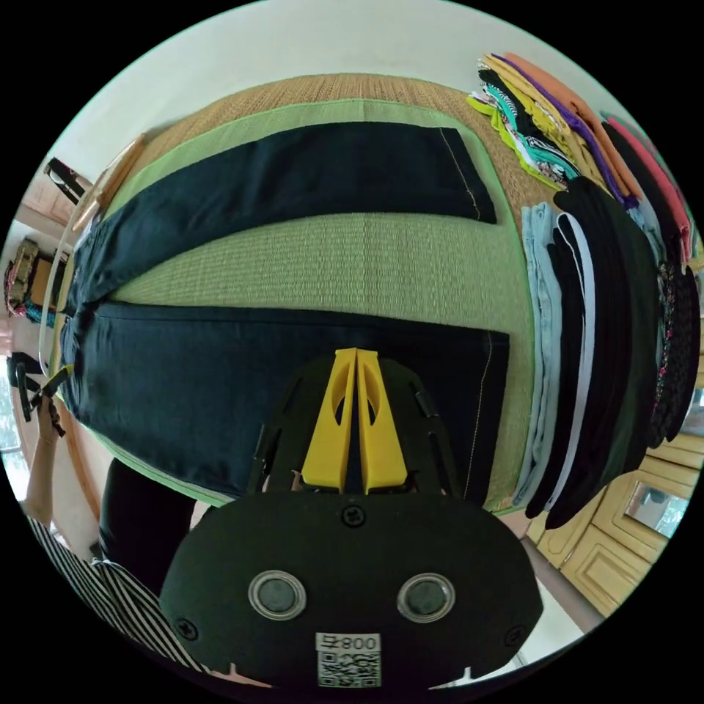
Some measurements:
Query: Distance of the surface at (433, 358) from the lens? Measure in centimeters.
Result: It's roughly 21.2 cm from the lens.
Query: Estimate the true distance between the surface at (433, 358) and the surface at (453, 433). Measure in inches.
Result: About 3.5 in apart.
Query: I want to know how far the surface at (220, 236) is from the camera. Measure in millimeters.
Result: The depth is 225 mm.
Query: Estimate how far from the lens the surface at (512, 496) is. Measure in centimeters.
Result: The surface at (512, 496) sits about 20.1 cm away.
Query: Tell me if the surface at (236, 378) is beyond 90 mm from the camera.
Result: Yes.
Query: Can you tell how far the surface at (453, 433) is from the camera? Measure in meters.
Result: Somewhere near 0.206 m.
